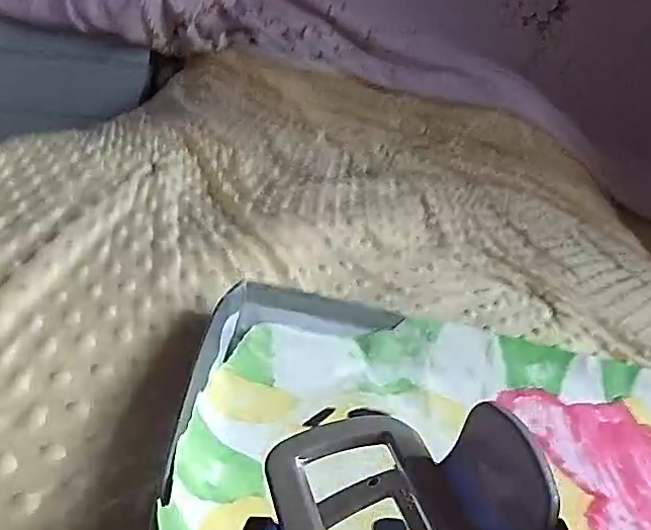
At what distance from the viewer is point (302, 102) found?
1153 millimetres

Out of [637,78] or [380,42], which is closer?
[380,42]

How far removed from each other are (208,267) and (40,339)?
0.450 feet

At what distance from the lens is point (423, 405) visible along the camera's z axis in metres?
0.333

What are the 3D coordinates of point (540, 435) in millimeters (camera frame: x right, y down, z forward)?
(126, 98, 340)

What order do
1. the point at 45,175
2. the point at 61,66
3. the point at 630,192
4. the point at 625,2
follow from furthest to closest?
the point at 625,2
the point at 630,192
the point at 61,66
the point at 45,175

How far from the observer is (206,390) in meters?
0.268

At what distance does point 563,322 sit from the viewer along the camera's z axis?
0.515 m

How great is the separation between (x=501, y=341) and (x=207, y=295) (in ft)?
0.597

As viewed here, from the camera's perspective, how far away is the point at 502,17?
148.9 centimetres

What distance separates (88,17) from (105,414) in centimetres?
111.2

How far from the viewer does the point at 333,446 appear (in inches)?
5.02

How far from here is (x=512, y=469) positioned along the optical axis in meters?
0.104

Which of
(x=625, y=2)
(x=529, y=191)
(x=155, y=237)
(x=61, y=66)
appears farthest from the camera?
(x=625, y=2)

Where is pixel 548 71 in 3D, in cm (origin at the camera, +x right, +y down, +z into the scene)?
(56.4, -52.9, 151.9)

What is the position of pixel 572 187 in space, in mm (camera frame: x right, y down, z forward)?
(443, -152, 1072)

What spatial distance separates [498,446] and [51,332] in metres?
0.250

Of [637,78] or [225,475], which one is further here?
[637,78]

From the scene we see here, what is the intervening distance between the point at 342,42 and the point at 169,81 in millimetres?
364

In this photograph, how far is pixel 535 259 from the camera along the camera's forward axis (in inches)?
26.55

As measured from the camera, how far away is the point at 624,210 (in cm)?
129.3

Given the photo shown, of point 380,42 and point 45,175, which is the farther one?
point 380,42

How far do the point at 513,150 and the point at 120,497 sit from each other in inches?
42.37
